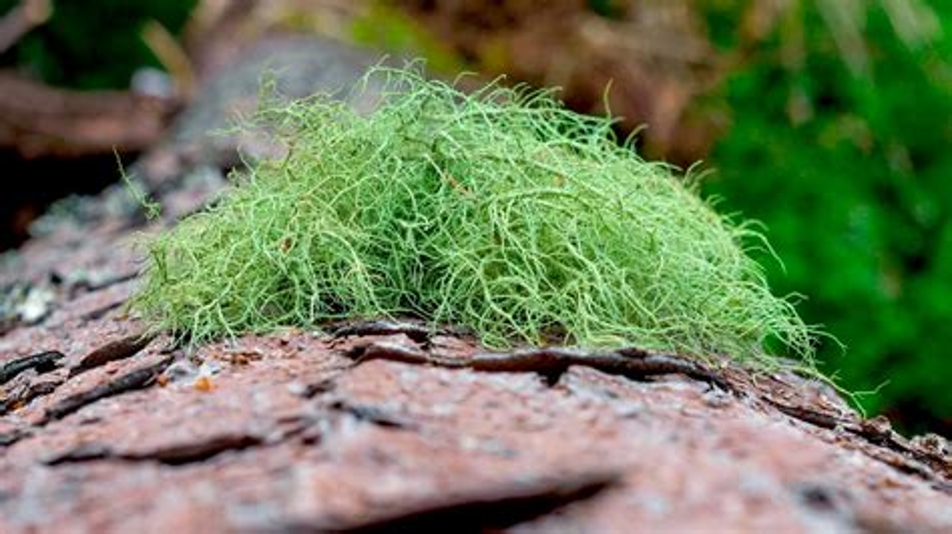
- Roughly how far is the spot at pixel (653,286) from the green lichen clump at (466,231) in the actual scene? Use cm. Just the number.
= 4.0
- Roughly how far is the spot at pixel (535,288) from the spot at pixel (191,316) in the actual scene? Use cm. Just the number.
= 7.2
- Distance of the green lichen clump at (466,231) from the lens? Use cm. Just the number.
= 39.5
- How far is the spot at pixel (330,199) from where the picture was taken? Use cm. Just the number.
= 40.6
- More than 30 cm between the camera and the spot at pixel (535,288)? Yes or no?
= Yes.
